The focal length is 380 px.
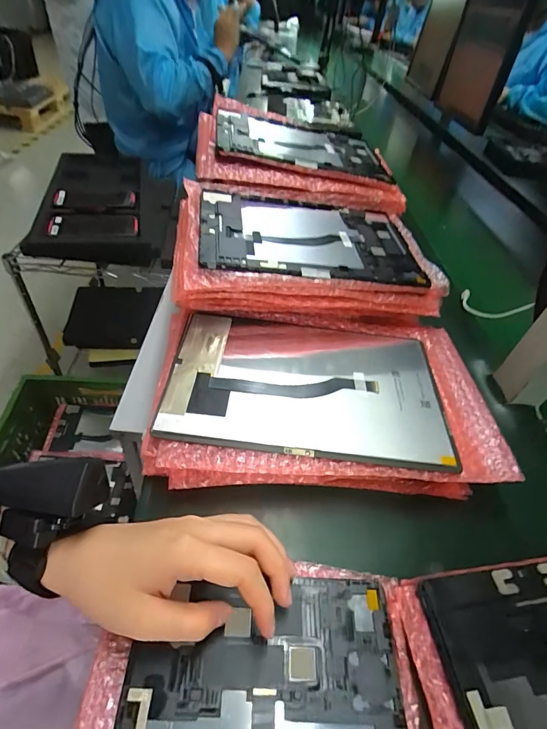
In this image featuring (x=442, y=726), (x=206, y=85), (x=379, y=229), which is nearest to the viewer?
(x=442, y=726)

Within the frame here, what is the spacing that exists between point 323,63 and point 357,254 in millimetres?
1286

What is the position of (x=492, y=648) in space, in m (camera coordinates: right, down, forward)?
(0.138, 0.179, 0.240)

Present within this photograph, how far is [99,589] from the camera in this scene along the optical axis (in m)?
0.214

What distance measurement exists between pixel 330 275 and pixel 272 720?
1.145 feet

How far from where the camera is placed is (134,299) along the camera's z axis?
1266 mm

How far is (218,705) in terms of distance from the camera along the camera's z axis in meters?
0.218

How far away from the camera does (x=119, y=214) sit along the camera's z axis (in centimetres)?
79.8

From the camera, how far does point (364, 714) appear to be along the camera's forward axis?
0.220 metres

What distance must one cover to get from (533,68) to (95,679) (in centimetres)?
272.8

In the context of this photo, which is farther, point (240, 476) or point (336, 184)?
point (336, 184)

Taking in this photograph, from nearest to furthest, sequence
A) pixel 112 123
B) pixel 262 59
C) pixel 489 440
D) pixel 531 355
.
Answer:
pixel 489 440 < pixel 531 355 < pixel 112 123 < pixel 262 59

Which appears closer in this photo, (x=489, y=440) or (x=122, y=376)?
(x=489, y=440)

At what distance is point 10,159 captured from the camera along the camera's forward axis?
220.4cm

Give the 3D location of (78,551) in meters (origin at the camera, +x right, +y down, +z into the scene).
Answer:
(-0.117, 0.112, 0.228)

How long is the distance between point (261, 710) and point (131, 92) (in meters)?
1.246

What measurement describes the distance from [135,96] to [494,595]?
1.229 m

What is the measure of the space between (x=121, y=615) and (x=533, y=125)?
5.720ft

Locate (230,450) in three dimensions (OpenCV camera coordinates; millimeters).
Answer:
(-33, 67, 298)

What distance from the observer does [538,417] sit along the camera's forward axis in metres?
0.393

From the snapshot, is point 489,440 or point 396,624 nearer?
point 396,624

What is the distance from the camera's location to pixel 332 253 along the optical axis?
0.421 metres

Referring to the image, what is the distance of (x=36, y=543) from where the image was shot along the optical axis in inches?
8.42
